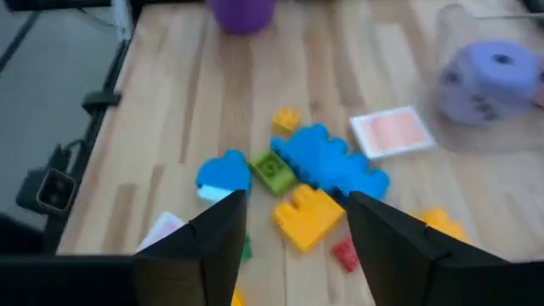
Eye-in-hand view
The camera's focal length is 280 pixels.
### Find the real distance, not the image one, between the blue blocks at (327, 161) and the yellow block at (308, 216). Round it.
about 7 centimetres

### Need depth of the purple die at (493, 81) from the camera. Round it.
about 32 centimetres

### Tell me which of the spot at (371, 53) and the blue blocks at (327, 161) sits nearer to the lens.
the blue blocks at (327, 161)

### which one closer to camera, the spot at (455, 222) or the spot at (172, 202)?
the spot at (455, 222)

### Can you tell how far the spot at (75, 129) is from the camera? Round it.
about 149 centimetres

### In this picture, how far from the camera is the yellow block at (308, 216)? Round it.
about 30 centimetres

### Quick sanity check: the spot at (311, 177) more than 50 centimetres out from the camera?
no

